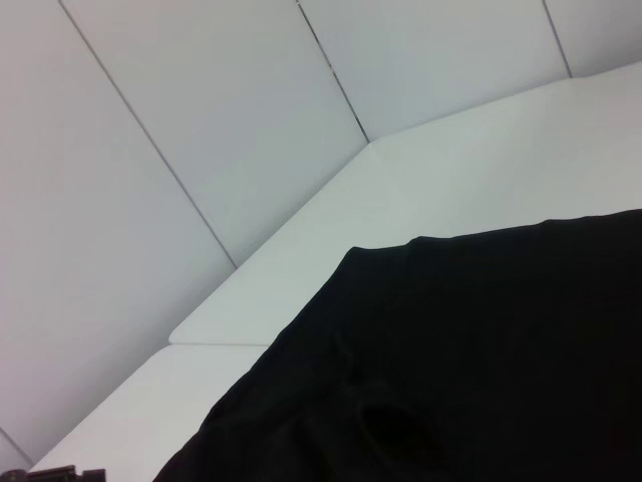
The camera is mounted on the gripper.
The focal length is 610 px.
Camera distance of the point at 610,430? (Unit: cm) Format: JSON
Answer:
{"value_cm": 35.6}
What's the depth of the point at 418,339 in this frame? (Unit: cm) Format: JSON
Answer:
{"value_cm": 53.4}
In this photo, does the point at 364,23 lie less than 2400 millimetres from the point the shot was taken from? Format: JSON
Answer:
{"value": true}
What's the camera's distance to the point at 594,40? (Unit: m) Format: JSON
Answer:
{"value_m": 0.874}
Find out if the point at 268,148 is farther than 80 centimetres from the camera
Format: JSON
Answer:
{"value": true}
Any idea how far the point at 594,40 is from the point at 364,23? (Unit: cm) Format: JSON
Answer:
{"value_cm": 36.9}
